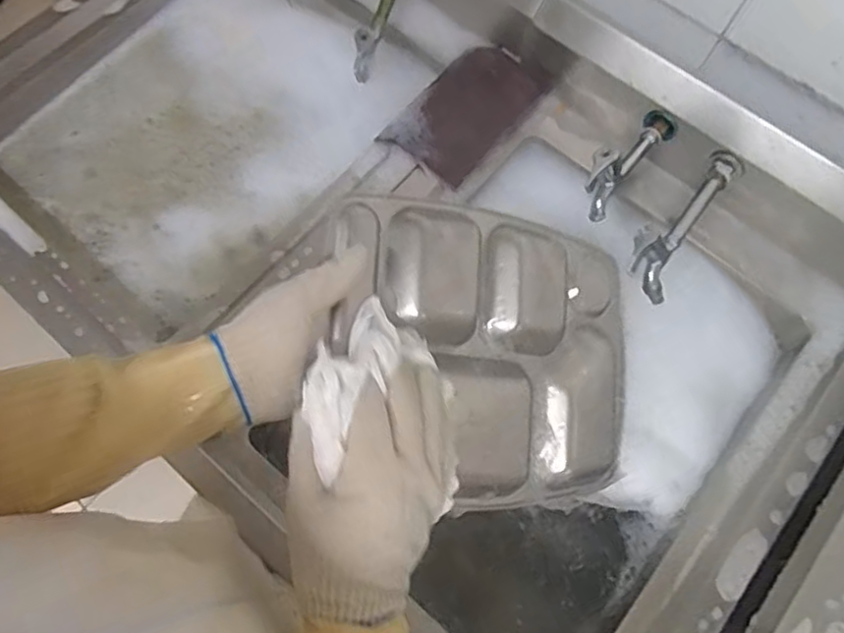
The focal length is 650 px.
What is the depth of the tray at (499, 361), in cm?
57.9
